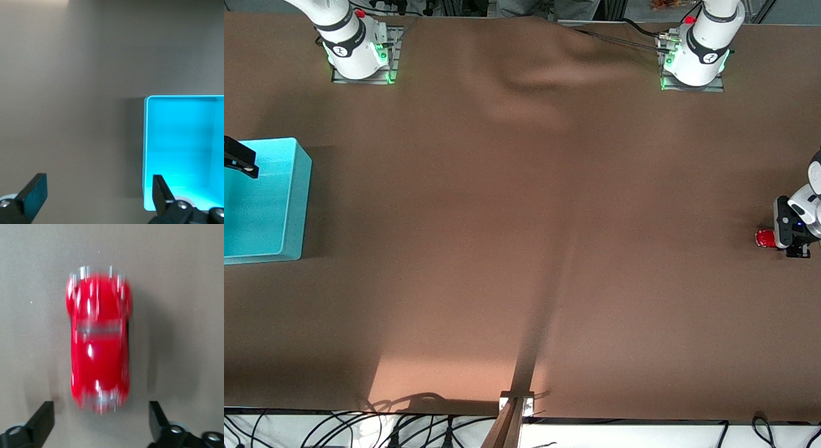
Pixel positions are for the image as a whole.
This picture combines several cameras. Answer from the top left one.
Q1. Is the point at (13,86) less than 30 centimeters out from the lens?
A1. no

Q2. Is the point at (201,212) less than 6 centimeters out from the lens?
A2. no

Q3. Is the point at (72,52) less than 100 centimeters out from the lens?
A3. yes

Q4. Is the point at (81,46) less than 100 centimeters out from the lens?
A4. yes

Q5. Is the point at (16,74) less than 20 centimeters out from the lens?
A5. no

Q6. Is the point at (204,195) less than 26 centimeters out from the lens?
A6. no

